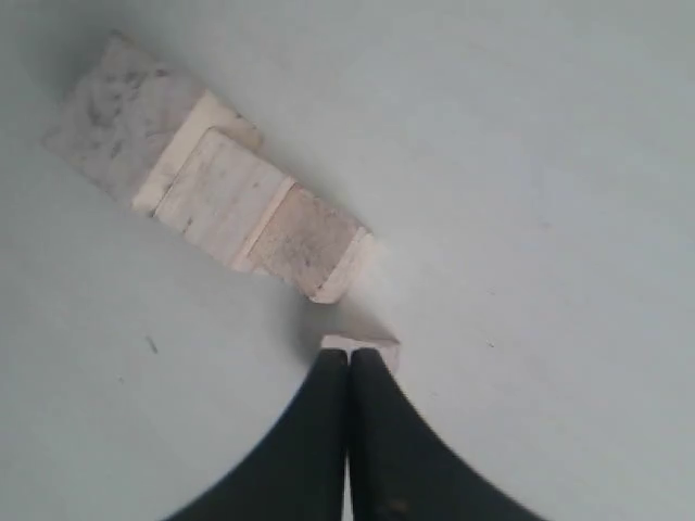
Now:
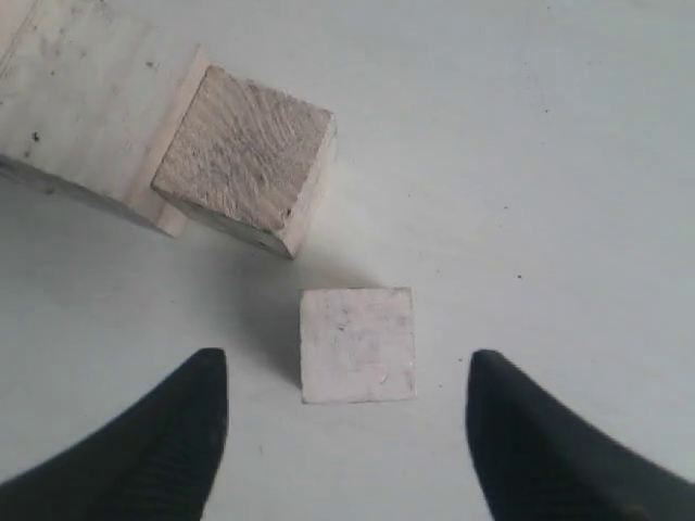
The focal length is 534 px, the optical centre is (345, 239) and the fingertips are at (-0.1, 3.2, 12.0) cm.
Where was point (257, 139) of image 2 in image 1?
[311, 236]
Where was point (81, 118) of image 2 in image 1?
[214, 214]
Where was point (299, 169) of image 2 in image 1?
[331, 261]
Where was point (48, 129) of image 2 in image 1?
[196, 218]
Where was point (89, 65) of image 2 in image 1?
[223, 181]
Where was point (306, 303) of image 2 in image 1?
[324, 343]
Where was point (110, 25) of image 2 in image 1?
[239, 157]
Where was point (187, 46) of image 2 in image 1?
[279, 175]
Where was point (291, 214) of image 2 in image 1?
[322, 287]
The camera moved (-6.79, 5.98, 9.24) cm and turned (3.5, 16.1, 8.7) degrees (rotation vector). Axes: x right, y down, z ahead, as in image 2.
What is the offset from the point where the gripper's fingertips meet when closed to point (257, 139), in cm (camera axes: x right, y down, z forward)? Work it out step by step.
In image 1: (311, 236)
Lens distortion: small
With the camera's turn undone = (311, 236) rotated by (-3.5, -16.1, -8.7) degrees = (156, 287)
Shift in y = 287 - 139 = 148 px
Pixels from centre = 287 - 239 = 48 px
Depth = (focal length * move down - pixels from centre * move ahead) / shift = (534 * 5.98 - 48 * 9.24) / 148 = (3193.32 - 443.52) / 148 = 2749.8 / 148 = 18.6 cm
Right of the camera = (x - centre x) * depth / focal length = (257 - 345) * 18.6 / 534 = -3.1 cm
Down from the camera = (y - centre y) * depth / focal length = (139 - 239) * 18.6 / 534 = -3.5 cm
Offset = (right, down, depth) - fingertips = (-3.1, -3.5, 18.6) - (-0.1, 3.2, 12.0) = (-3.0, -6.7, 6.6) cm
Between the fingers? no
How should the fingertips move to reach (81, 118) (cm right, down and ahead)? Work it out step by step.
In image 1: (214, 214)
Lens distortion: small
With the camera's turn undone = (214, 214) rotated by (-3.5, -16.1, -8.7) degrees = (39, 281)
Shift in y = 281 - 118 = 163 px
Pixels from centre = 281 - 239 = 42 px
Depth = (focal length * move down - pixels from centre * move ahead) / shift = (534 * 5.98 - 42 * 9.24) / 163 = (3193.32 - 388.08) / 163 = 2805.24 / 163 = 17.2 cm
Right of the camera = (x - centre x) * depth / focal length = (81 - 345) * 17.2 / 534 = -8.5 cm
Down from the camera = (y - centre y) * depth / focal length = (118 - 239) * 17.2 / 534 = -3.9 cm
Offset = (right, down, depth) - fingertips = (-8.5, -3.9, 17.2) - (-0.1, 3.2, 12.0) = (-8.4, -7.1, 5.2) cm
Between the fingers? no
